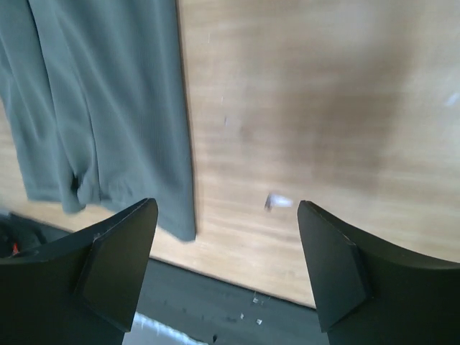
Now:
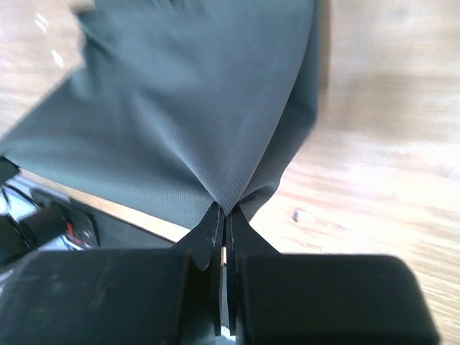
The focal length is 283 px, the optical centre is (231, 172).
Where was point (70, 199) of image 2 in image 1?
[11, 214]
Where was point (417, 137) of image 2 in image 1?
[431, 61]
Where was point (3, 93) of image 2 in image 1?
out of view
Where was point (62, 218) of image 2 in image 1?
[5, 238]
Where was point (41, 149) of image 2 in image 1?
out of view
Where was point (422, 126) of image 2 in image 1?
[440, 41]
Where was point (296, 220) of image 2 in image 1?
[271, 208]
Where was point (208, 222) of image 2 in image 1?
on the gripper
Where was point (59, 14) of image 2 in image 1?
out of view
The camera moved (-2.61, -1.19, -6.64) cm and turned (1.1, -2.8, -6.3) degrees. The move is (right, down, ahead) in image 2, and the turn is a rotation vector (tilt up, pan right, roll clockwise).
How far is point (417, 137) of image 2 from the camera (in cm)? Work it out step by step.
Same point in image 1: (431, 61)
Lens distortion: small
Without the rotation = (431, 61) rotated by (-1.1, 2.8, 6.3) degrees = (462, 87)
Shift in y = 87 - 137 = -50 px
Pixels from centre = 87 - 172 = -85 px
Depth = (focal length · move down - pixels from centre · move ahead) / shift = (283 · (-1.19) - (-85) · (-6.64)) / (-50) = (-336.77 - 564.4) / (-50) = -901.17 / (-50) = 18.0 cm
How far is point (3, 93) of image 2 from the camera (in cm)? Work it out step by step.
Same point in image 1: out of view, so can't triangulate
Depth ≈ 46.7 cm
